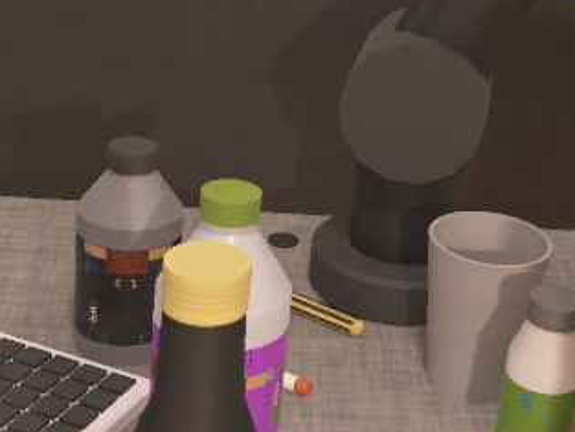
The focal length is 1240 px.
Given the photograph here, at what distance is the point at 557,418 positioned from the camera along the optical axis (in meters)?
0.676

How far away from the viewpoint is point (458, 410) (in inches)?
30.47

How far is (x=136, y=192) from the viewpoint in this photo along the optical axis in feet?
2.494

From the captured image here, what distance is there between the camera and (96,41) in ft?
3.753

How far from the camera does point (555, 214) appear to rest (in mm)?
1227

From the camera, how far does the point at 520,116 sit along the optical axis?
3.876ft

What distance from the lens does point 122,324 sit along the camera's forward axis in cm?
78.3

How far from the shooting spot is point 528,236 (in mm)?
784

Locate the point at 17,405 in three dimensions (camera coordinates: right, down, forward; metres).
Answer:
(-0.148, 0.104, 0.724)

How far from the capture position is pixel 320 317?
85.3cm
